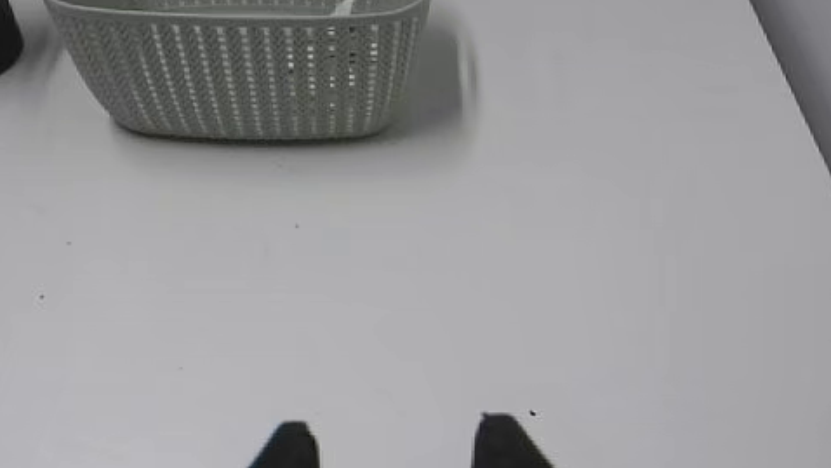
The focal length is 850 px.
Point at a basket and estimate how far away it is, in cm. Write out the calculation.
Position in the image: (240, 68)
Opposite edges: (59, 32), (421, 32)
Apparent span = 421 - 59 = 362 px
Physical span ~ 18.2 cm
Distance from the camera = focal length * physical span / apparent span = 850 * 18.2 / 362 = 42.7 cm
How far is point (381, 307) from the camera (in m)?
0.417
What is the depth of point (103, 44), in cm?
42.9
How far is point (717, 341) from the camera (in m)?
0.411
